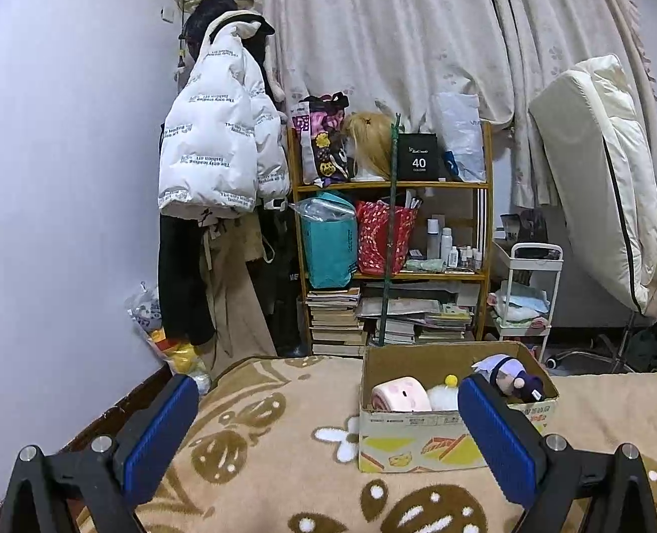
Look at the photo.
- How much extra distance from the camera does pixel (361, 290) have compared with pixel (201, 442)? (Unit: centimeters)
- 79.6 cm
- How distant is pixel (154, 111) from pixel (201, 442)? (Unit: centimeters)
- 127.0 cm
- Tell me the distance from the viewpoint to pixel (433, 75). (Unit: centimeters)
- 98.2 cm
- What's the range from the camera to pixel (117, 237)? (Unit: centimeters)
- 94.5 cm
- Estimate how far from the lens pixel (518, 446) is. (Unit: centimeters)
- 6.0 cm
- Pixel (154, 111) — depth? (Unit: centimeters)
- 105.0 cm
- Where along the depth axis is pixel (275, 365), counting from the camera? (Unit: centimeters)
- 60.8 cm
